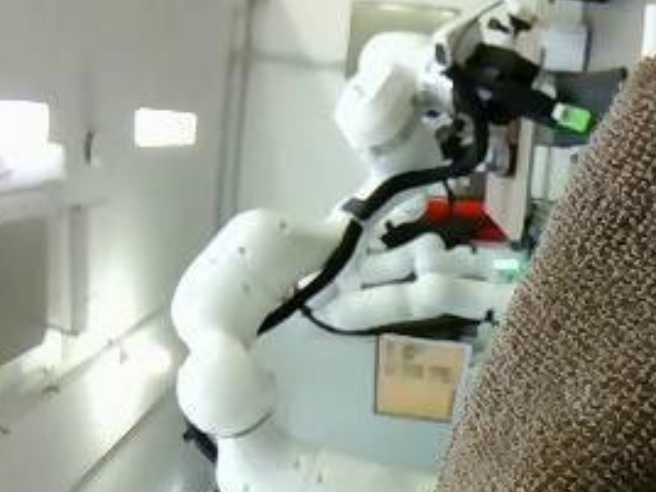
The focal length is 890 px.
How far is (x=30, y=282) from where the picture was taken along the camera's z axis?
131.31 inches

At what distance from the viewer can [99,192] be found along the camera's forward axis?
395.5cm

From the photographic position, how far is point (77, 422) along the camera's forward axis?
3849 mm

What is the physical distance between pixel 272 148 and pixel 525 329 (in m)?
5.589

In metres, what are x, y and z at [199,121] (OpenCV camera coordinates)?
(-0.775, -0.748, 5.317)

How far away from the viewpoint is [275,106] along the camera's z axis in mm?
5646

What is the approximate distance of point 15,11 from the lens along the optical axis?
117.93 inches

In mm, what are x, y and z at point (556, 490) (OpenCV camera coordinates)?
(28, 30, 104)

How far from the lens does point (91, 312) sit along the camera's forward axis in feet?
13.068

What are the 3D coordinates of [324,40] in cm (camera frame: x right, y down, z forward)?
(-4.2, -130.0, 559.3)

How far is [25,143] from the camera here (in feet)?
10.543

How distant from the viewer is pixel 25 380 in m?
3.305

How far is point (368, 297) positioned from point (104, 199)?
190.6 cm

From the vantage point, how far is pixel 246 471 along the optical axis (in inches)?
39.65

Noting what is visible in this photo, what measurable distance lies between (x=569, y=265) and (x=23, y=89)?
3.302 meters
